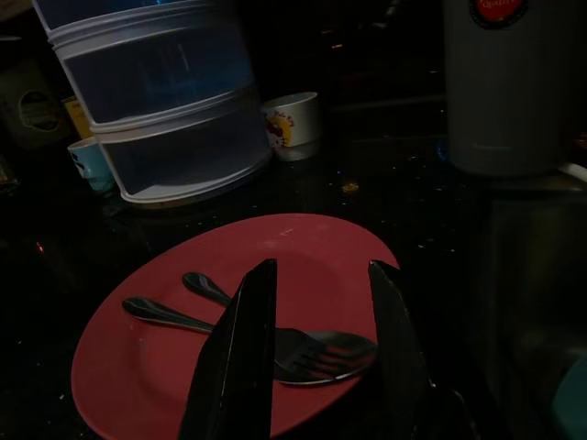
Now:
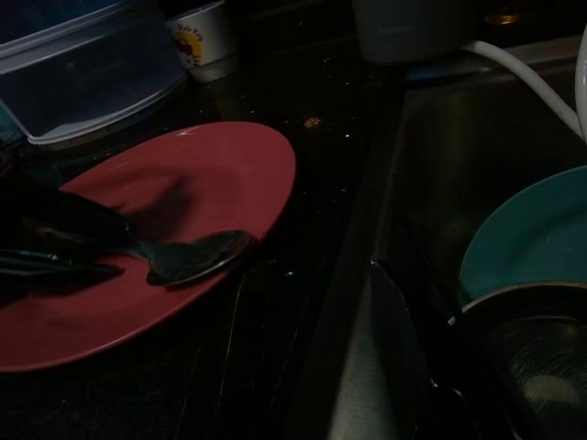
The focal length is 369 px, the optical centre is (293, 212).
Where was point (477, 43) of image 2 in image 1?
[571, 166]
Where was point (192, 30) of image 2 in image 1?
[286, 117]
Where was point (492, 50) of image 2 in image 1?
[585, 173]
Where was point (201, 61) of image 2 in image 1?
[289, 144]
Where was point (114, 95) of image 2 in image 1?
[205, 165]
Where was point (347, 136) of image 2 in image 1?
[452, 250]
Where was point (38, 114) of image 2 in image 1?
[136, 175]
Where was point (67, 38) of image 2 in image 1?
[182, 118]
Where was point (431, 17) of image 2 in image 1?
[530, 141]
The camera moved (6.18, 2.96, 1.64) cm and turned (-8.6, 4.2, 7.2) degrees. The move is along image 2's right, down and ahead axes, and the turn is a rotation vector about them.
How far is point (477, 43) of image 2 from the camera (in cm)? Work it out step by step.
Match in image 1: (571, 166)
Lens distortion: small
With the camera's turn undone = (571, 166) rotated by (8.6, -4.2, -7.2) degrees = (529, 79)
Shift in x = 529 - 477 = 52 px
Pixels from centre = 529 - 293 = 236 px
Depth = (focal length * move right - pixels from centre * move ahead) / shift = (369 * 6.18 - 236 * 1.64) / 52 = (2280.42 - 387.04) / 52 = 1893.38 / 52 = 36.4 cm
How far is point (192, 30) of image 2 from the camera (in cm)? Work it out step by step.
Match in image 1: (286, 117)
Lens distortion: small
With the camera's turn undone = (286, 117) rotated by (8.6, -4.2, -7.2) degrees = (242, 58)
Shift in x = 242 - 192 = 50 px
Pixels from centre = 242 - 293 = -51 px
Depth = (focal length * move right - pixels from centre * move ahead) / shift = (369 * 6.18 - (-51) * 1.64) / 50 = (2280.42 - (-83.64)) / 50 = 2364.06 / 50 = 47.3 cm
